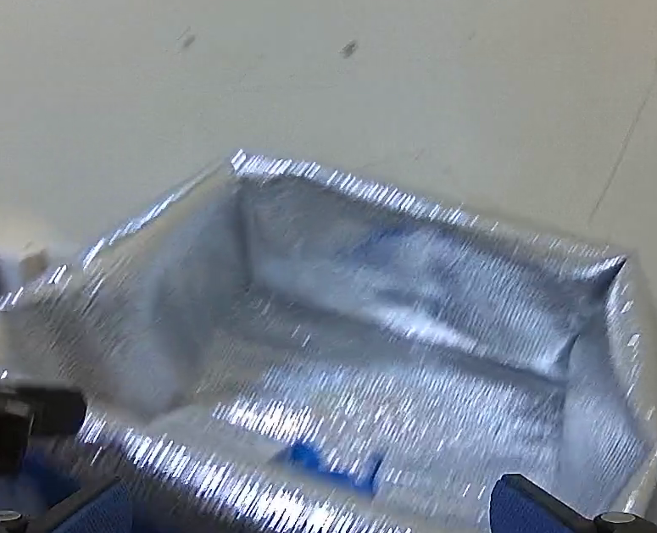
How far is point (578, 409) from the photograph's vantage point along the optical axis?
1.174 ft

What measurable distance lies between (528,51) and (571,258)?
0.141m

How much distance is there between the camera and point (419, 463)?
38.8 cm

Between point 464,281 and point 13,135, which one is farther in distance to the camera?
point 13,135

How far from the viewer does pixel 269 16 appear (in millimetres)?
435

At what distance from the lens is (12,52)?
1.655 ft

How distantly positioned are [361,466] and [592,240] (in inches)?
8.17

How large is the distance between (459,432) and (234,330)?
17.8 centimetres

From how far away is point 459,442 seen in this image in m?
0.400

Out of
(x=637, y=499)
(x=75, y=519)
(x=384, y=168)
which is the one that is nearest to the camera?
(x=75, y=519)

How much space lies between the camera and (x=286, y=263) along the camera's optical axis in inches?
17.36

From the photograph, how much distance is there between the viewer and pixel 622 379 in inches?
11.86

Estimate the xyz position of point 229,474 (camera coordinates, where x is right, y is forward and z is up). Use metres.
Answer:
(-0.036, 0.222, -0.076)

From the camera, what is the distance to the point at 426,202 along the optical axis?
388mm

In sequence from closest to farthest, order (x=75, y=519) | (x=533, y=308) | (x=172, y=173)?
(x=75, y=519), (x=533, y=308), (x=172, y=173)

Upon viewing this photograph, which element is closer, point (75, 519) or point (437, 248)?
point (75, 519)

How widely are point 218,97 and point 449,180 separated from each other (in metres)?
0.182

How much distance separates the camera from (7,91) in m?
0.518

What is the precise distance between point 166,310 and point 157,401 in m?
0.060

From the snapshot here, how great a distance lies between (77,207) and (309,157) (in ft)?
0.725

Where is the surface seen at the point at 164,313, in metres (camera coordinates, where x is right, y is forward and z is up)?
(-0.102, 0.387, -0.028)

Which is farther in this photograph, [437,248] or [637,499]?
[437,248]

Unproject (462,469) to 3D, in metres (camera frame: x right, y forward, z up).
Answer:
(0.086, 0.384, -0.128)
